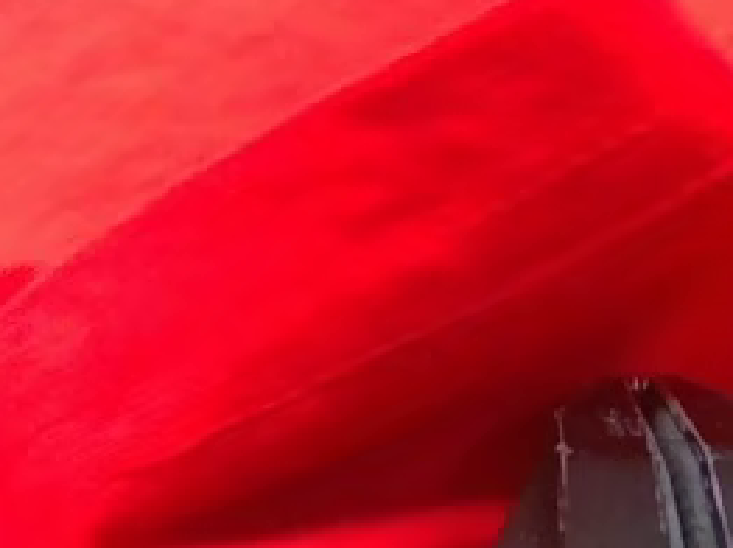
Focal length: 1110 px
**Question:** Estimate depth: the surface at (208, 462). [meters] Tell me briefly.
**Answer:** From the viewpoint of this photo, the surface at (208, 462) is 0.083 m away.

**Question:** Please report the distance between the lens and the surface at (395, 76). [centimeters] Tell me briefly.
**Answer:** Looking through the camera, the surface at (395, 76) is about 8.6 cm away.

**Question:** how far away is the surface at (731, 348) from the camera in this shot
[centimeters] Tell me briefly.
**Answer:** The depth of the surface at (731, 348) is 8.7 cm.

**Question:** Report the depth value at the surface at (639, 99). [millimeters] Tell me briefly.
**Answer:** The camera is separated from the surface at (639, 99) by 80 mm.

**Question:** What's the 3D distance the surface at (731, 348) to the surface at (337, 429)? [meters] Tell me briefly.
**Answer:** The distance of the surface at (731, 348) from the surface at (337, 429) is about 0.033 m.

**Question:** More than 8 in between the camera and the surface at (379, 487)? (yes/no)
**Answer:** No.

